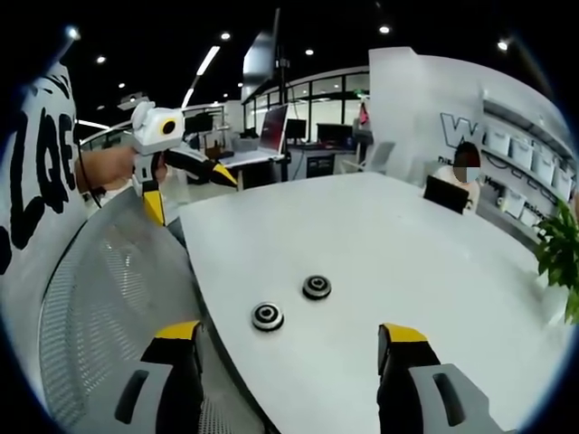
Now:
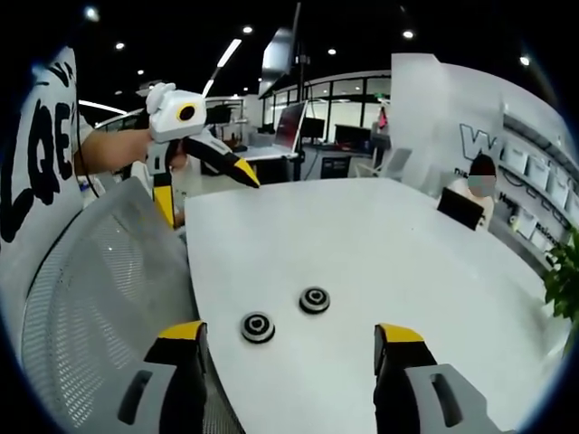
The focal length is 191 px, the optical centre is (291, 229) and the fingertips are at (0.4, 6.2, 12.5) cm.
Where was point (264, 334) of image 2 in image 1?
[274, 322]
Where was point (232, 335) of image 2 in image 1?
[244, 325]
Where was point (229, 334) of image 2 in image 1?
[241, 325]
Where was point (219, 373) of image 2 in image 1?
[235, 364]
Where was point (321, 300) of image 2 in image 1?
[323, 286]
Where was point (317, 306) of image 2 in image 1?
[320, 292]
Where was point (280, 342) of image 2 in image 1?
[289, 329]
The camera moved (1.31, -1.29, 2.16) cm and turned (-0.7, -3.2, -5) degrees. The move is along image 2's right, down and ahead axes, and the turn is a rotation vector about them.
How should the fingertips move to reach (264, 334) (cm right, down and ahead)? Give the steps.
Same point in image 1: (274, 322)
Lens distortion: too large to triangulate
Depth by eye ≈ 20.4 cm
Right of the camera ≈ -3.2 cm
Down from the camera ≈ 12.6 cm
Offset = (right, down, depth) − fingertips = (-3.2, 12.6, 20.4) − (0.4, 6.2, 12.5) = (-3.6, 6.4, 7.9) cm
Is that point where the fingertips would close? no
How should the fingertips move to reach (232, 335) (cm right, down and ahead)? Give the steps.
Same point in image 1: (244, 325)
Lens distortion: too large to triangulate
Depth by eye ≈ 21.2 cm
Right of the camera ≈ -7.6 cm
Down from the camera ≈ 13.8 cm
Offset = (right, down, depth) − fingertips = (-7.6, 13.8, 21.2) − (0.4, 6.2, 12.5) = (-8.0, 7.6, 8.7) cm
Is that point where the fingertips would close? no
